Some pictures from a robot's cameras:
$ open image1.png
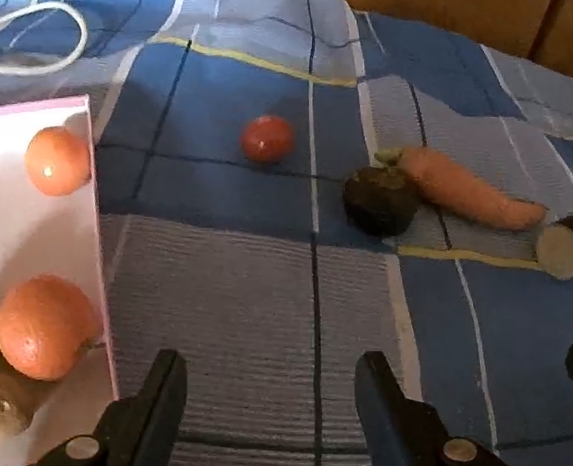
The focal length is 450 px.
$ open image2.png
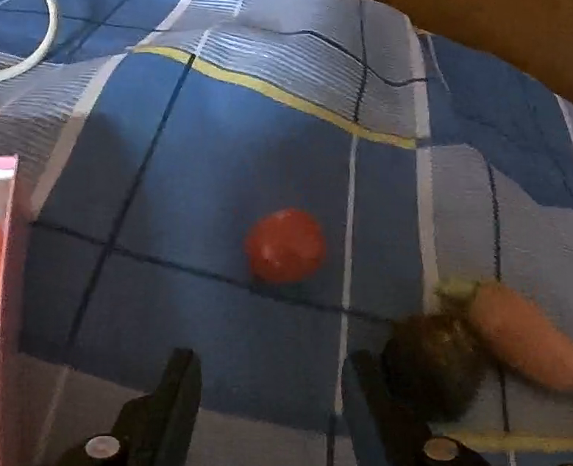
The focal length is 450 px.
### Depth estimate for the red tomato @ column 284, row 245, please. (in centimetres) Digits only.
16.4

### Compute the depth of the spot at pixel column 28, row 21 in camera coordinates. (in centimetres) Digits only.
23.4

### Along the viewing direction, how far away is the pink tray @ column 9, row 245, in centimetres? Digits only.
12.1

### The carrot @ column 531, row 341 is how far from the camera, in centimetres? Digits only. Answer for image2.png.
16.3

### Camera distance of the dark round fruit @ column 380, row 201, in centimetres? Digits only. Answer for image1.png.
22.8

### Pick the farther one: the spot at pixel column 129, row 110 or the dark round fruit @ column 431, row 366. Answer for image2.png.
spot at pixel column 129, row 110

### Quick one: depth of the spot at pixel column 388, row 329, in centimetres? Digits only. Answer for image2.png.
17.5

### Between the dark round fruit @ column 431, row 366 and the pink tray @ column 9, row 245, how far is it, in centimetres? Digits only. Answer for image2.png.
14.5

